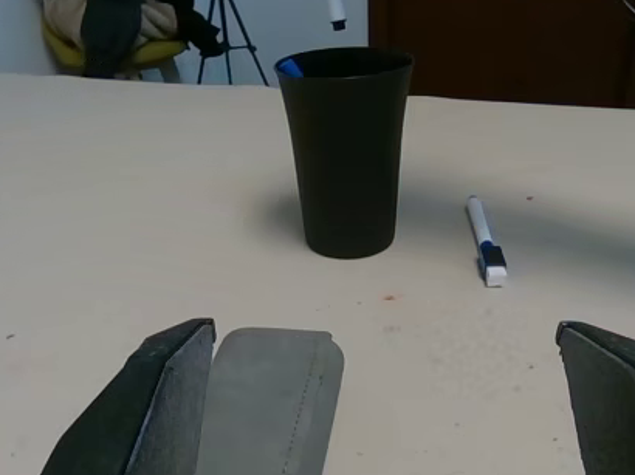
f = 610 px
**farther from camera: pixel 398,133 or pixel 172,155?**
pixel 172,155

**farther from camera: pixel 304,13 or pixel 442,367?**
pixel 304,13

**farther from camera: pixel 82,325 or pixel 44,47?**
pixel 44,47

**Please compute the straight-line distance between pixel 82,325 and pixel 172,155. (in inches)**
10.8 inches

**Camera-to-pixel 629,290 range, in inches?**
13.2 inches

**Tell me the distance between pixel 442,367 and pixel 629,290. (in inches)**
5.1 inches

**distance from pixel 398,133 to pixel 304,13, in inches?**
82.3 inches

